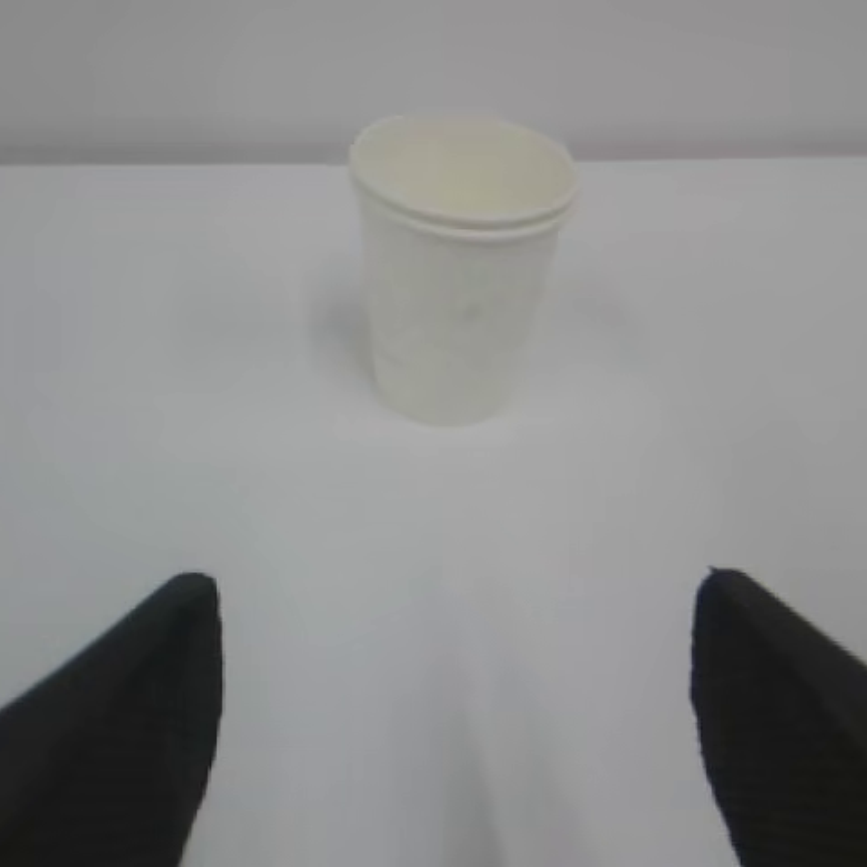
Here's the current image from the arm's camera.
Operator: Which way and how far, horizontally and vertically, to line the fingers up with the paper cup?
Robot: right 2 millimeters / up 13 millimeters
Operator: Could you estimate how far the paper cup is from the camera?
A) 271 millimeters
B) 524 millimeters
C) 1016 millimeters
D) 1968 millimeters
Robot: A
